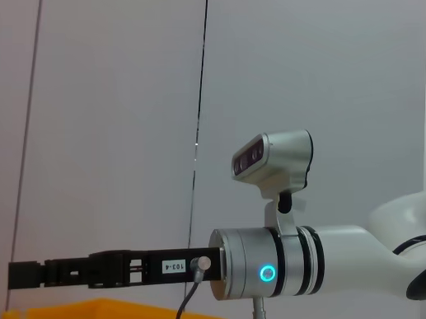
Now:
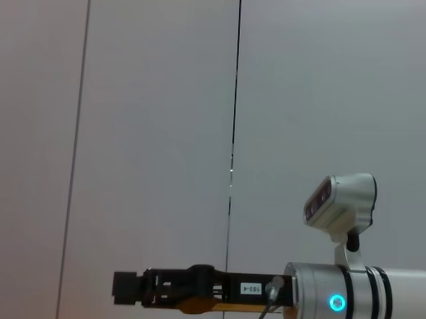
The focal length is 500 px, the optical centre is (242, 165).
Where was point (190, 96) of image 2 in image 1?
[154, 63]
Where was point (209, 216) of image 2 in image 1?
[172, 188]
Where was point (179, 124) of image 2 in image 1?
[142, 92]
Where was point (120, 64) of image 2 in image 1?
[80, 24]
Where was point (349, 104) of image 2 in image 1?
[317, 78]
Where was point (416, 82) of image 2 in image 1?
[384, 57]
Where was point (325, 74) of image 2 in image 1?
[294, 46]
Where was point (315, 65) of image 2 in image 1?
[285, 36]
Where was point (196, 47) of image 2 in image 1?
[161, 11]
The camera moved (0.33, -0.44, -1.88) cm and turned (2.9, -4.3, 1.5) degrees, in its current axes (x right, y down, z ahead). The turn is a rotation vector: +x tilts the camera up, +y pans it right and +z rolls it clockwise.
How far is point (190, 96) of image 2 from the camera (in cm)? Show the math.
Same point in image 1: (154, 63)
Lens distortion: small
Without the rotation = (154, 63) rotated by (-2.9, 4.3, -1.5) degrees = (191, 92)
Parallax in y = 92 - 96 = -4 px, too small to triangulate
Depth by eye ≈ 85.4 cm
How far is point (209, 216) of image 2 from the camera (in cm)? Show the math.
Same point in image 1: (172, 188)
Lens distortion: small
Without the rotation = (172, 188) rotated by (-2.9, 4.3, -1.5) degrees = (211, 215)
Parallax in x = 211 - 209 = 2 px, too small to triangulate
Depth by eye ≈ 90.1 cm
